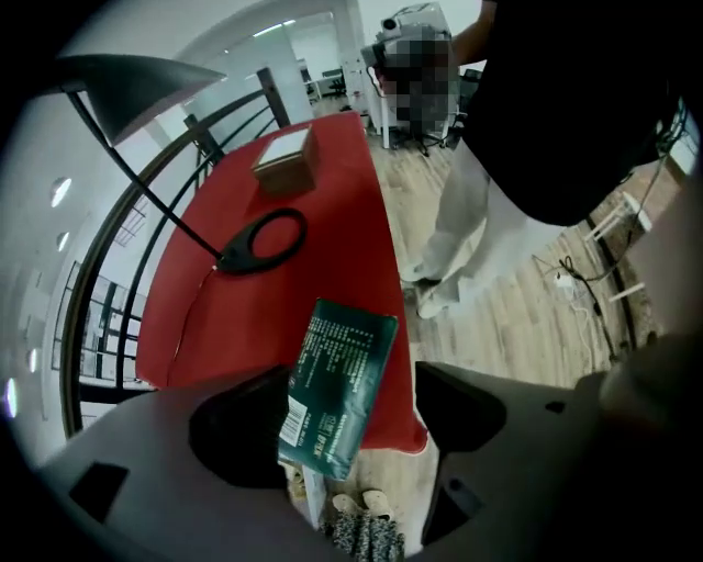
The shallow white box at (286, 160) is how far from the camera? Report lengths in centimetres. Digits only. 28.6
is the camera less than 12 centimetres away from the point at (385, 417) No
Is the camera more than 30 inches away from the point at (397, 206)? Yes
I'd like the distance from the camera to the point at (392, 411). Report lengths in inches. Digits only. 6.9
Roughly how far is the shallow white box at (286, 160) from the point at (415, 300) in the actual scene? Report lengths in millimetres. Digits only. 973
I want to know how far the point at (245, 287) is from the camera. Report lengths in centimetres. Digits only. 27.7
